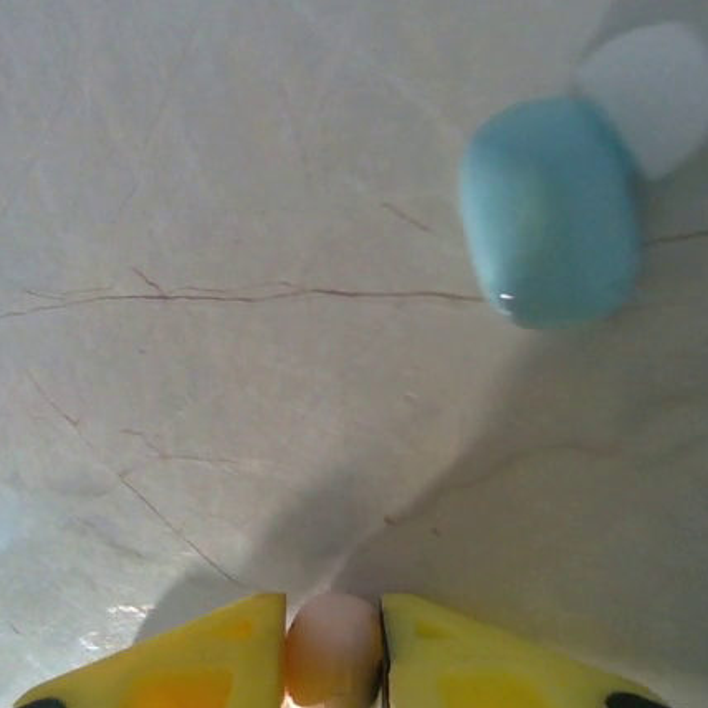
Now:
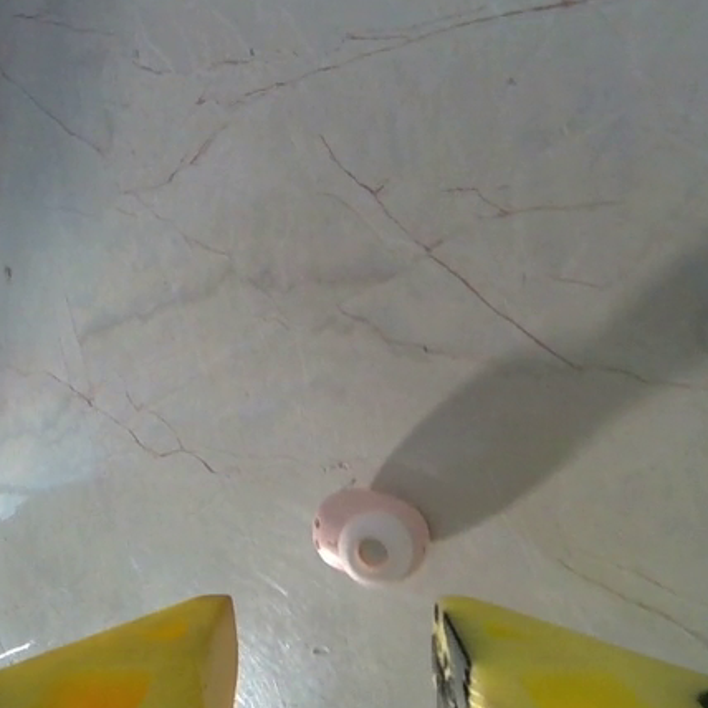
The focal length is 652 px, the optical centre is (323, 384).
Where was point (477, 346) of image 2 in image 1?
[171, 558]
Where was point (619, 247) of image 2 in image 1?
[242, 496]
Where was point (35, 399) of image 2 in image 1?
out of view
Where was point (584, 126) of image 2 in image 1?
[198, 398]
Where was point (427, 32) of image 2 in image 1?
[78, 299]
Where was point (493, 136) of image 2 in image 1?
[142, 393]
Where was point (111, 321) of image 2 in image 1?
out of view
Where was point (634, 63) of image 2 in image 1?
[218, 354]
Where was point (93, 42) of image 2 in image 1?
out of view
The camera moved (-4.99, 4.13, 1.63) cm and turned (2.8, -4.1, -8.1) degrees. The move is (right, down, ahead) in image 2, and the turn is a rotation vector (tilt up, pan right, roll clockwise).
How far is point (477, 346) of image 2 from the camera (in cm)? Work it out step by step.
Match in image 1: (171, 558)
Lens distortion: small
Without the rotation = (171, 558) rotated by (-2.8, 4.1, 8.1) degrees = (193, 570)
Shift in x = 193 − 477 = -284 px
Pixels from centre = 193 − 323 = -130 px
Depth = (focal length × move right − pixels from centre × move ahead) ÷ shift = (652 × (-4.99) − (-130) × 1.63) ÷ (-284) = (-3253.48 − (-211.9)) ÷ (-284) = -3041.58 ÷ (-284) = 10.7 cm
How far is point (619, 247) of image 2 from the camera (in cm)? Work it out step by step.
Match in image 1: (242, 496)
Lens distortion: small
Without the rotation = (242, 496) rotated by (-2.8, 4.1, 8.1) degrees = (271, 519)
Shift in x = 271 − 619 = -348 px
Pixels from centre = 271 − 323 = -52 px
Depth = (focal length × move right − pixels from centre × move ahead) ÷ shift = (652 × (-4.99) − (-52) × 1.63) ÷ (-348) = (-3253.48 − (-84.76)) ÷ (-348) = -3168.72 ÷ (-348) = 9.1 cm
